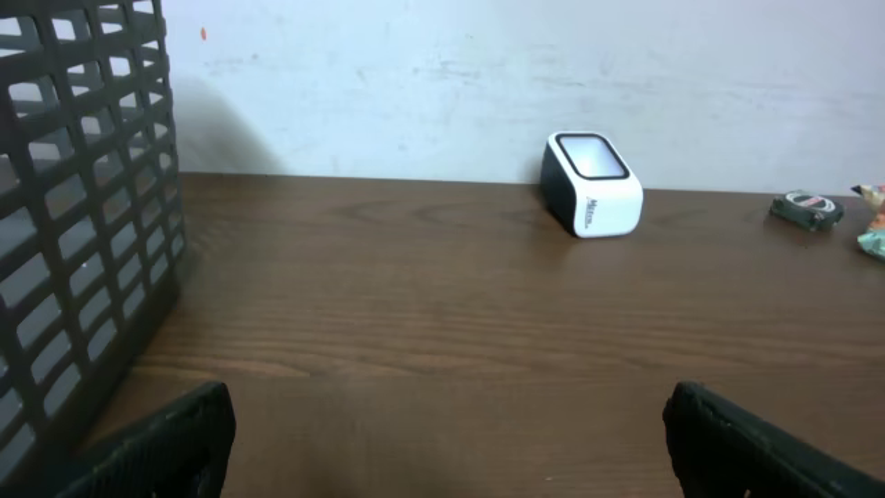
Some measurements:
<question>I want to know the distance between the gripper fingertips and the scanner. Measure in millimeters. Number only.</question>
<answer>435</answer>
